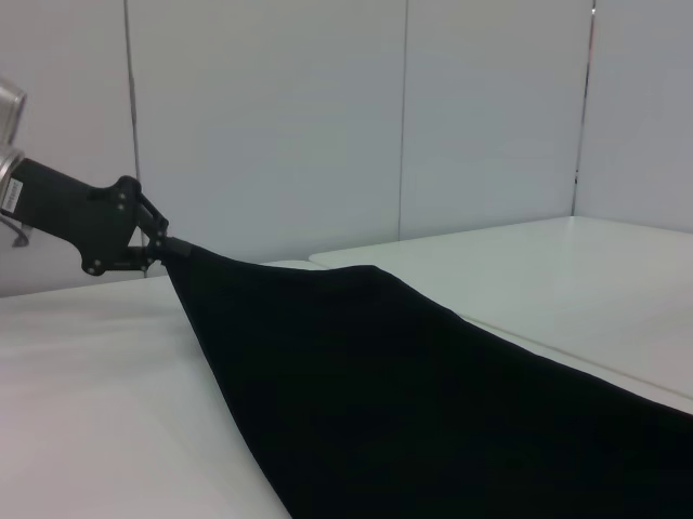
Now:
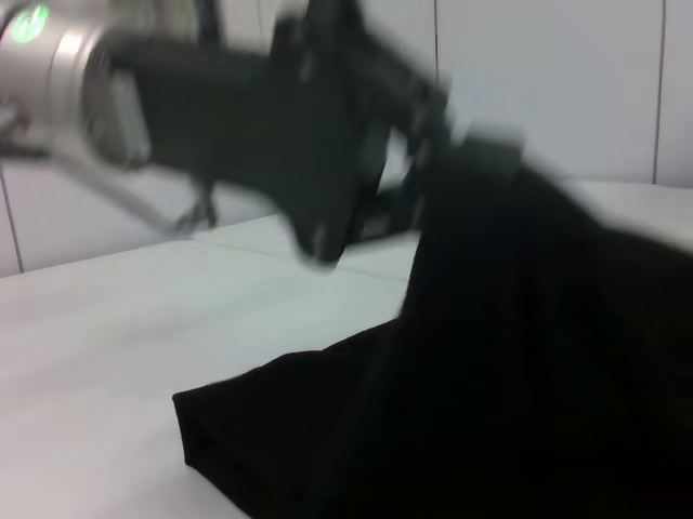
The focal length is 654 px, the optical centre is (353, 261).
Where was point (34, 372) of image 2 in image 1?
[141, 392]
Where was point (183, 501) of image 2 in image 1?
out of view
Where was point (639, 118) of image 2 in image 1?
out of view
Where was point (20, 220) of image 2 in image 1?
hidden
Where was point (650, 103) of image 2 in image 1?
out of view
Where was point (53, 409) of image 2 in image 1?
[153, 440]
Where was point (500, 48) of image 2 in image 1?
[658, 87]
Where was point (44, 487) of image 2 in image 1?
out of view
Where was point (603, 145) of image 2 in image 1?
out of view
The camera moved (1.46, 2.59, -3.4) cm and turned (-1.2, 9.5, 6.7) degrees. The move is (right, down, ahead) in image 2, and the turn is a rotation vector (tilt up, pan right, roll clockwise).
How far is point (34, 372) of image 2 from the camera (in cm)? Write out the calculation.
Match in image 1: (141, 392)
Lens distortion: small
Without the rotation = (141, 392) rotated by (1.2, -9.5, -6.7) degrees = (32, 418)
Parallax in y = 418 - 372 = 46 px
Pixels from centre = 418 - 261 = 157 px
Depth = (focal length · move down - pixels from centre · move ahead) / parallax = (654 · 2.59 - 157 · (-3.4)) / 46 = (1693.86 - (-533.8)) / 46 = 2227.66 / 46 = 48.4 cm
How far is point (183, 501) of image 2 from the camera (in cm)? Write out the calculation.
Match in image 1: out of view, so can't triangulate
Depth by eye ≈ 30.9 cm
